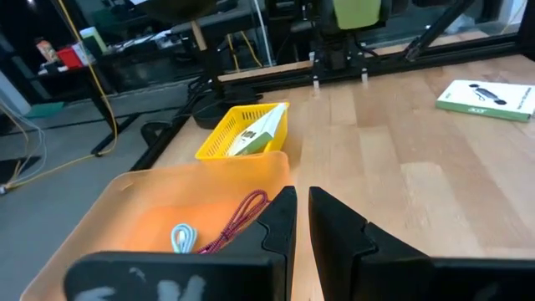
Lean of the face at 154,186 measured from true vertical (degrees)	11
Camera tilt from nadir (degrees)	56
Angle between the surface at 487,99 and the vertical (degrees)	88
